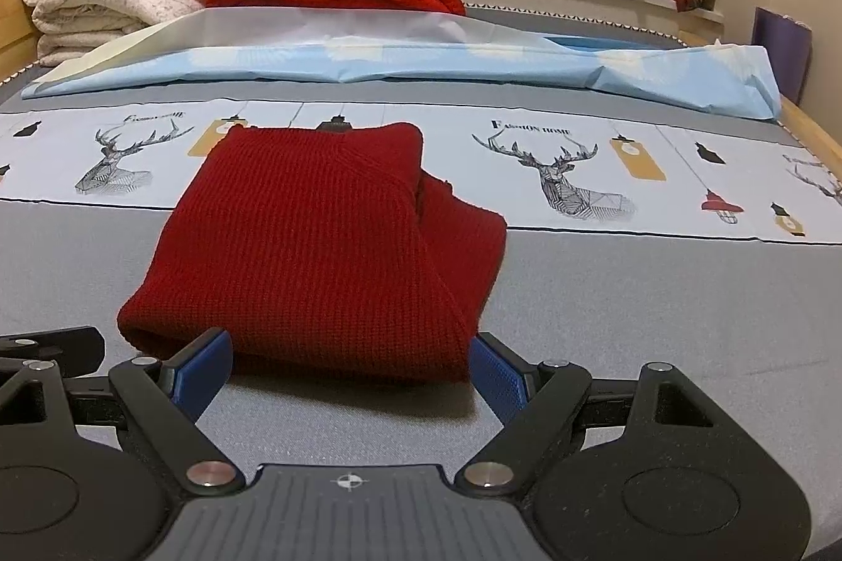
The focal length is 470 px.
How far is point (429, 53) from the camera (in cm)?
92.6
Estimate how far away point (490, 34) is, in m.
0.97
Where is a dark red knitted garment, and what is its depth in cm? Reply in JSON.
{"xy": [322, 246], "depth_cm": 35.9}
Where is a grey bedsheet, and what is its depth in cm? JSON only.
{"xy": [744, 328], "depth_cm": 34.6}
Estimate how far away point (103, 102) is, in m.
0.85
